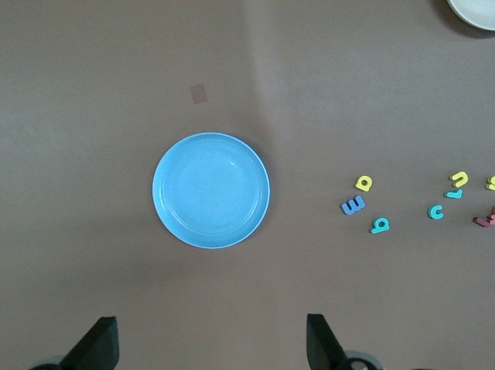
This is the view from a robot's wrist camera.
What's the planar correction from the current tool axis to the blue plate at (211,191)? Give it in centimetres.
Answer: left by 3.0 / up by 4.5
How far is it, along the gripper's heading, from the fingertips to the blue plate at (211,191)? Give it in centimetres. Number only.
Answer: 39.8
